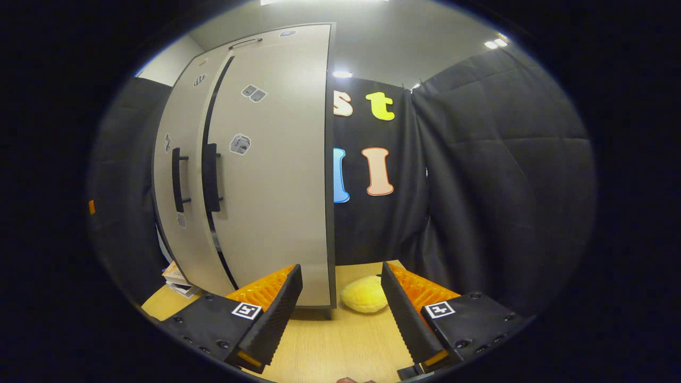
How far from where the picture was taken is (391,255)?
0.885 meters

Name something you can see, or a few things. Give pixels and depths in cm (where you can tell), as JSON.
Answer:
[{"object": "light wooden tabletop", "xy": [340, 341]}, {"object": "pale two-door cabinet", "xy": [266, 175], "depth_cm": 24.2}]

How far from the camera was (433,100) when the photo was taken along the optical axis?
2.246 feet

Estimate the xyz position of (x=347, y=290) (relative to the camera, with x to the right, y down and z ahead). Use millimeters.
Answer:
(16, 342, 461)

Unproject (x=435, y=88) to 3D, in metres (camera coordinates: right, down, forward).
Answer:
(0.513, -0.668, 0.645)

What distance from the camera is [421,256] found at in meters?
0.818

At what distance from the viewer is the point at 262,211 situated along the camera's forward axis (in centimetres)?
25.2

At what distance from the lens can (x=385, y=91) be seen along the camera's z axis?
892 millimetres

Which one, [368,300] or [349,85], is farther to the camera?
[349,85]

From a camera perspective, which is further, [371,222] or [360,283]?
[371,222]

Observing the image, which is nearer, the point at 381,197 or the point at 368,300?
the point at 368,300

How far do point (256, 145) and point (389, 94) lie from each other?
3.394 feet

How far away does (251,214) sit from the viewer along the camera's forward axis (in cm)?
24.8

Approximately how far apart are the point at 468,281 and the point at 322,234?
2.386 ft

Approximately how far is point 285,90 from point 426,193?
2.805 feet

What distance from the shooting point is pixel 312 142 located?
0.818 ft

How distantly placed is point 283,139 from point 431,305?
27.6cm

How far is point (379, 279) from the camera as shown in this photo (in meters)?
0.487
